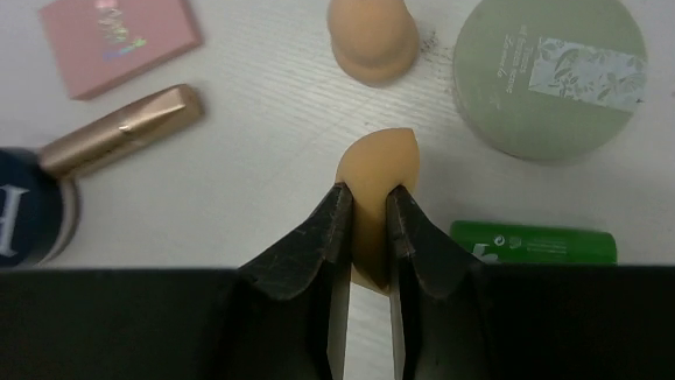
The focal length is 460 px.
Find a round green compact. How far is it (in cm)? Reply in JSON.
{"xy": [548, 64], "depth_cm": 18.3}
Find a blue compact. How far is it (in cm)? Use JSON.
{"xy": [23, 219], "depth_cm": 21.5}
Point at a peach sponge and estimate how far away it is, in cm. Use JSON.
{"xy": [379, 164], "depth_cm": 13.8}
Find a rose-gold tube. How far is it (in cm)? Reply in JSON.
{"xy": [122, 128], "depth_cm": 21.8}
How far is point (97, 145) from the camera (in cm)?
22.1
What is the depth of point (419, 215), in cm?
11.3
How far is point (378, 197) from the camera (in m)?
0.133
